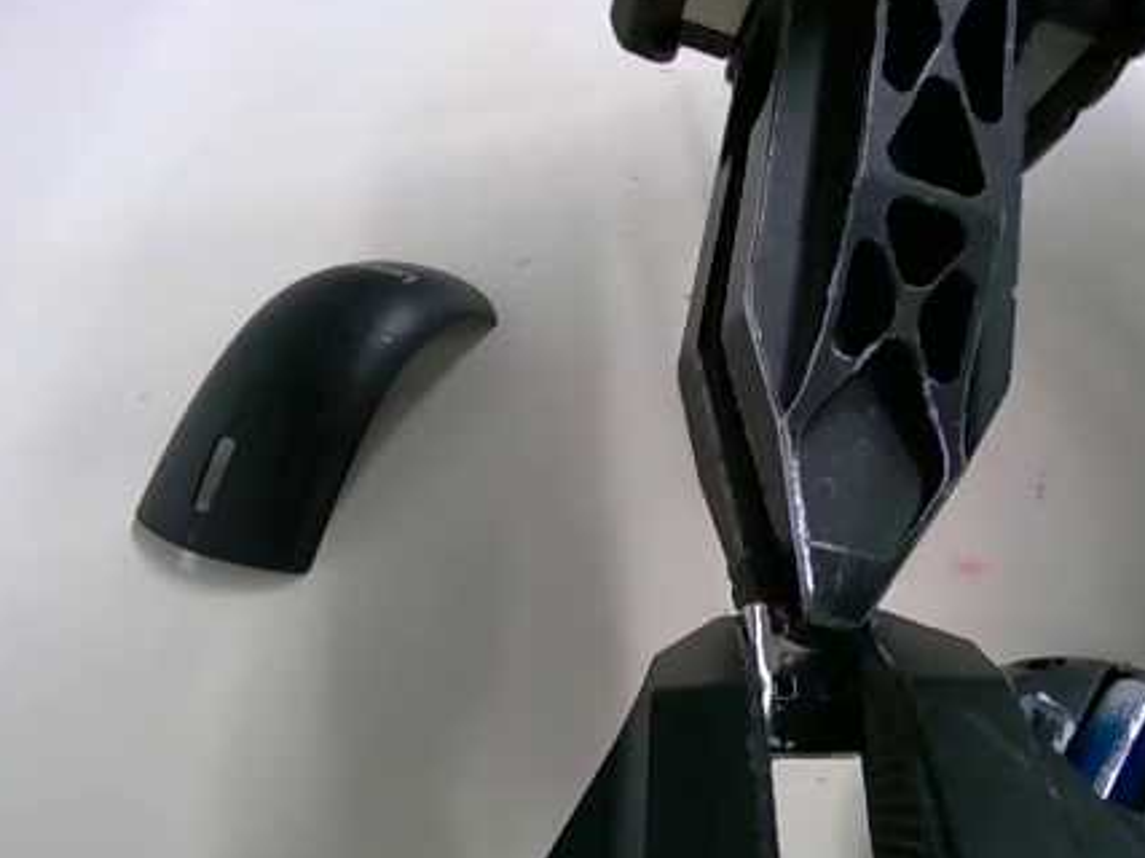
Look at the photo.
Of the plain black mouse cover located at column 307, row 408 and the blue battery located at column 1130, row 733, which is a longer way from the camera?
It would be the plain black mouse cover.
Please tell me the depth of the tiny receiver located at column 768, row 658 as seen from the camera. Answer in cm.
9.2cm.
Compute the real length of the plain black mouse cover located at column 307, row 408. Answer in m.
Approximately 0.098m.
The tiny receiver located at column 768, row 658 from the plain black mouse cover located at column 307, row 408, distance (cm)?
Somewhere around 20.5cm.
